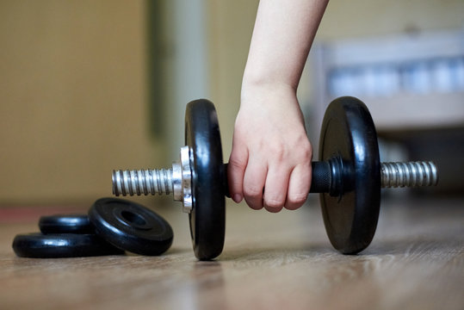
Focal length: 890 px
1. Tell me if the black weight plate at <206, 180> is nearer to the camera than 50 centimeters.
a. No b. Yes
a
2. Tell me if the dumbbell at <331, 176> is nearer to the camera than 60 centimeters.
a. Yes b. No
b
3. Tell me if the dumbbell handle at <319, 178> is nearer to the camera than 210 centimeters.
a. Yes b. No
a
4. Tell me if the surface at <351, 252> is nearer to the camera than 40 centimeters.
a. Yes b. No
b
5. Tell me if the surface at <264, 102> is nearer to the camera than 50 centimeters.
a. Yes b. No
b
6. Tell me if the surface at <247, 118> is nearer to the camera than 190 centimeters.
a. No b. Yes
b
